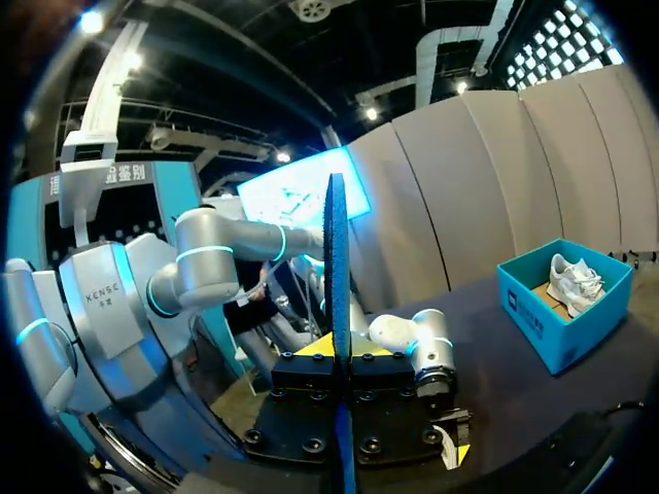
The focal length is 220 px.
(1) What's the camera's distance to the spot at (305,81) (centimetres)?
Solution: 343.6
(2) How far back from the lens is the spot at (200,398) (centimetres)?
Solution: 52.1
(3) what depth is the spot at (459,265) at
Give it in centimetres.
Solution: 171.6
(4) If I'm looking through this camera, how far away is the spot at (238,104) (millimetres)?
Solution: 3226
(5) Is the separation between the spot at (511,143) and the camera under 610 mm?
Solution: No.
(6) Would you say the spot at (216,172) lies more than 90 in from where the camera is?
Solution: Yes.
